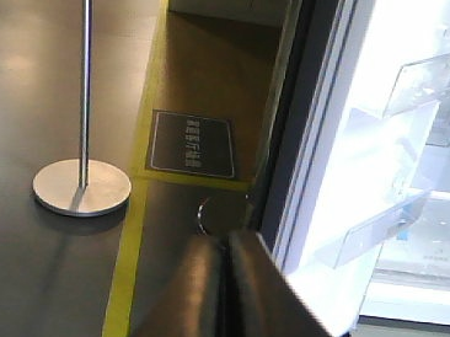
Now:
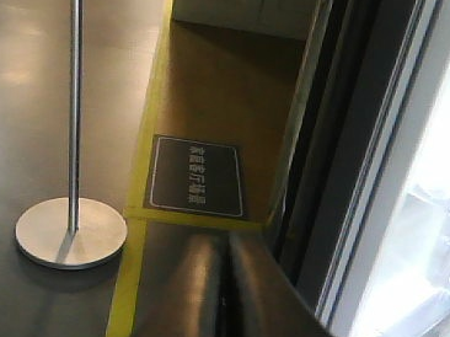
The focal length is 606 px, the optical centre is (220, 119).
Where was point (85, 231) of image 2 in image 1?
[94, 186]
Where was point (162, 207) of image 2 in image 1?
[162, 169]
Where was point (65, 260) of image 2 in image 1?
[78, 208]
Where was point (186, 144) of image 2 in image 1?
[183, 118]
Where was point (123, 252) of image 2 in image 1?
[129, 203]
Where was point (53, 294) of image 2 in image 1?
[68, 236]
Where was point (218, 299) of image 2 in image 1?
on the gripper
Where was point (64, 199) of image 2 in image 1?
[75, 160]
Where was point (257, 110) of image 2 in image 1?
[248, 89]
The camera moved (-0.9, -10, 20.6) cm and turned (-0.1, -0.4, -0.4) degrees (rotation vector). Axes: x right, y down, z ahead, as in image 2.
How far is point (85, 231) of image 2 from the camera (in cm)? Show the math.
Match in image 1: (94, 186)
Lens distortion: small
Corrected for the turn = (94, 186) rotated by (0.1, 0.4, 0.4) degrees = (98, 184)
Parallax in y = 184 - 231 = -47 px
Pixels from centre = 184 - 119 = 65 px
Depth = (focal length * move down - pixels from centre * move ahead) / parallax = (606 * (-10) - 65 * 20.6) / (-47) = (-6060 - 1339) / (-47) = -7399 / (-47) = 157.4 cm
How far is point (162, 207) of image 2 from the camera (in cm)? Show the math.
Match in image 1: (162, 169)
Lens distortion: small
Corrected for the turn = (162, 169) rotated by (0.1, 0.4, 0.4) degrees = (166, 168)
Parallax in y = 168 - 207 = -39 px
Pixels from centre = 168 - 119 = 49 px
Depth = (focal length * move down - pixels from centre * move ahead) / parallax = (606 * (-10) - 49 * 20.6) / (-39) = (-6060 - 1009.4) / (-39) = -7069.4 / (-39) = 181.3 cm
